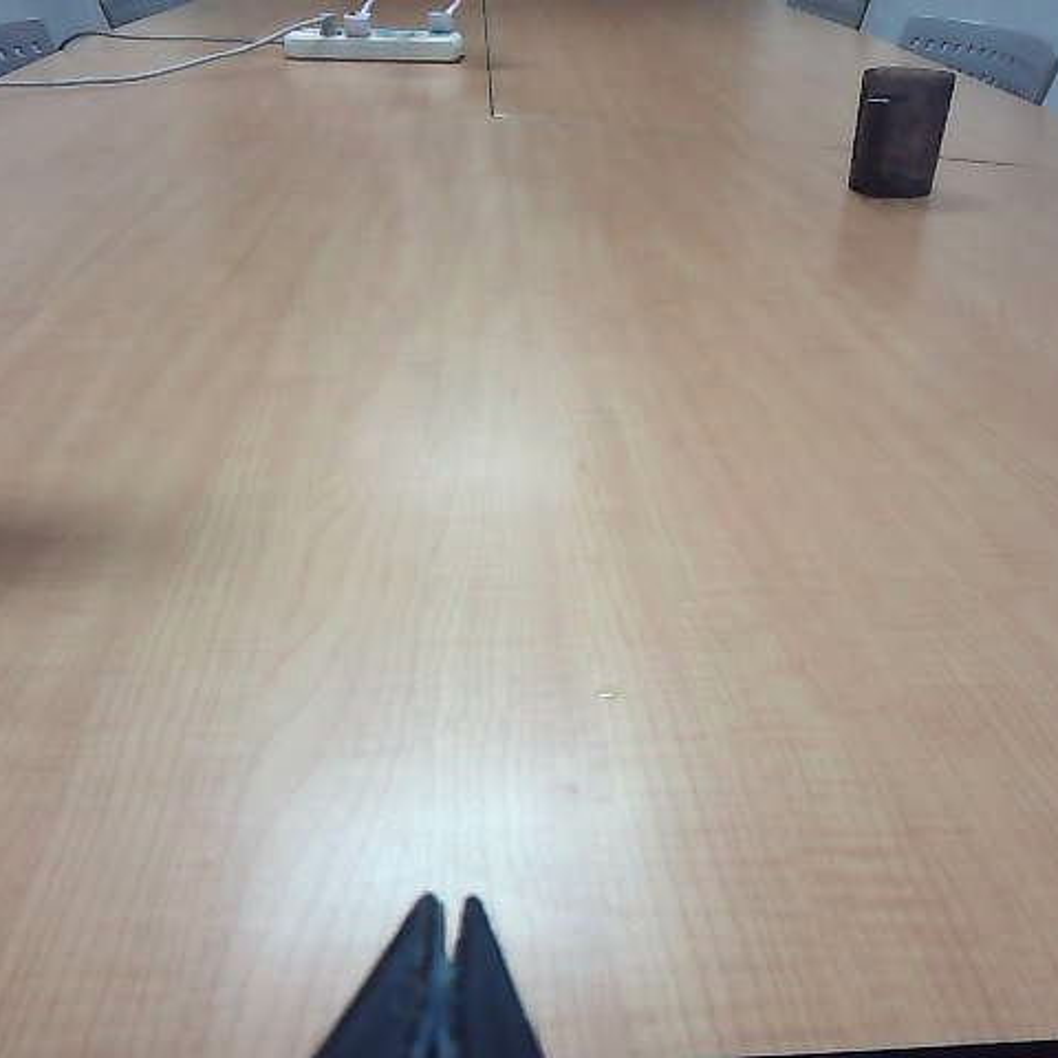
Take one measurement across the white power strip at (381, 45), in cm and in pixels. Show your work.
Physical span ≈ 26.9 cm
Edges: (285, 45), (461, 45)
Span in pixels = 461 − 285 = 176 px
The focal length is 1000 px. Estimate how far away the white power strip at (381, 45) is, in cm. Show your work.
Distance from the camera = focal length × physical span ÷ span in pixels = 1000 × 26.9 ÷ 176 = 152.8 cm
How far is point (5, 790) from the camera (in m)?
0.282
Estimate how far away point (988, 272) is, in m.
0.681
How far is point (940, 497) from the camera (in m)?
0.422
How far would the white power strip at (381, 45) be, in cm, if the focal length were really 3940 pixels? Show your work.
Distance from the camera = focal length × physical span ÷ span in pixels = 3940 × 26.9 ÷ 176 = 602.2 cm
